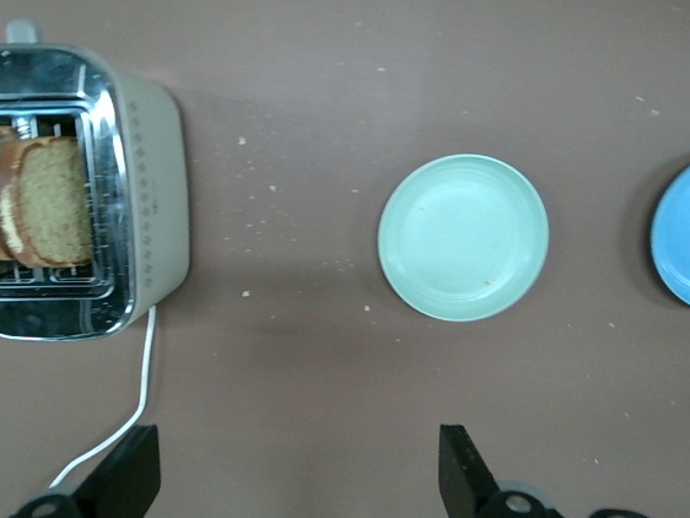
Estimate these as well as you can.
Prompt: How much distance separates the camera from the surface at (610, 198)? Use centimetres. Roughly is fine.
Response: 58 cm, roughly.

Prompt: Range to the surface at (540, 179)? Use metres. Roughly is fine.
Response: It's 0.57 m away.

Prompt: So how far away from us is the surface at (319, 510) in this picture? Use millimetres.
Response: Roughly 652 mm from the viewpoint.

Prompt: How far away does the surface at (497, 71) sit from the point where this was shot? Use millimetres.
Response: The camera is 548 mm from the surface at (497, 71).

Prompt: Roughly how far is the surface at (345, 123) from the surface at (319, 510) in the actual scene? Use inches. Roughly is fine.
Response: Close to 20 in.

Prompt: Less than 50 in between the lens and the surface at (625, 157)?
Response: Yes

